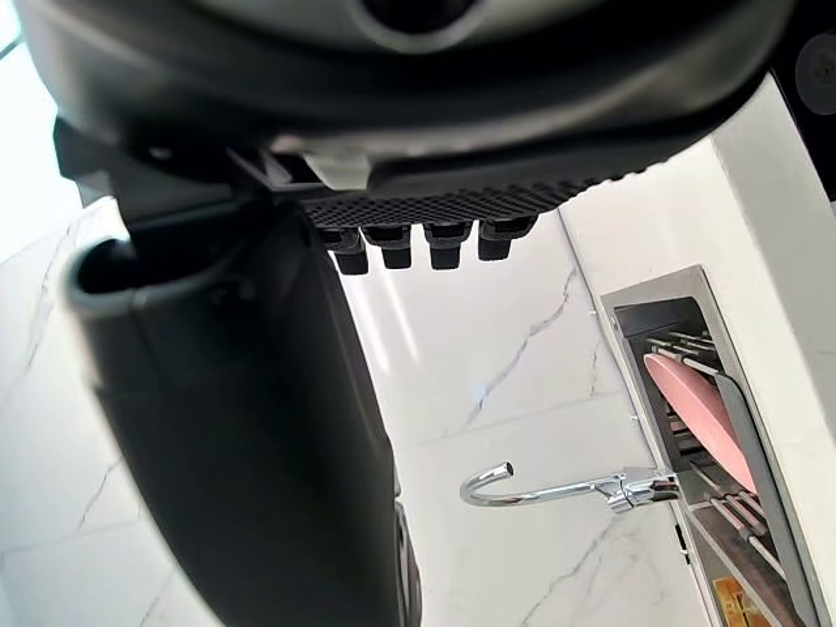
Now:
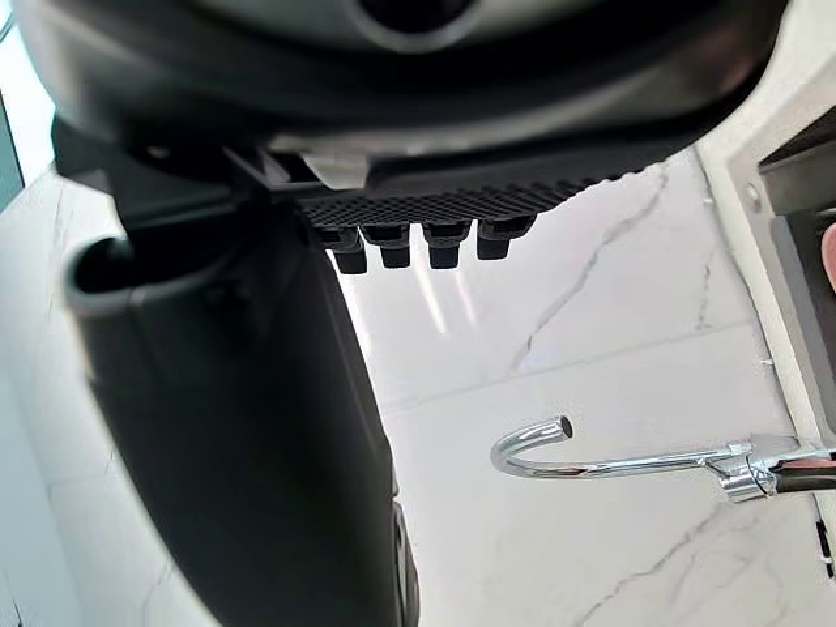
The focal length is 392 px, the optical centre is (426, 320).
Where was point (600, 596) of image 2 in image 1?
[537, 597]
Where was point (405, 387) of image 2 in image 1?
hidden
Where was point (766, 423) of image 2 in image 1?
[634, 459]
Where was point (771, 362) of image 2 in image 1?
[637, 417]
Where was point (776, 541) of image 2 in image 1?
[651, 542]
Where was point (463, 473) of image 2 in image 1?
[431, 509]
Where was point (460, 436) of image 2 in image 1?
[429, 479]
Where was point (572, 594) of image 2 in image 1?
[517, 599]
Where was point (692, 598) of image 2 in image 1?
[601, 591]
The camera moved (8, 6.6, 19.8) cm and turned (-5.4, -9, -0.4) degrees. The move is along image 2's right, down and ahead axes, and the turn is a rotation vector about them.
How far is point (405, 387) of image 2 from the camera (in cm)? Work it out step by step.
Same point in image 1: hidden, so can't triangulate
Depth by eye ≈ 69.5 cm
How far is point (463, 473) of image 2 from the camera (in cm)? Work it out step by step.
Same point in image 1: (431, 509)
Lens distortion: small
Without the rotation = (431, 509) rotated by (5.4, 9, 0.4) degrees = (491, 468)
Parallax in x = 491 - 463 = 28 px
Pixels from centre = 491 - 426 = 65 px
Depth = (focal length × move right - pixels from centre × move ahead) / parallax = (392 × 8 - 65 × 19.8) / 28 = (3136 - 1287) / 28 = 1849 / 28 = 66.0 cm
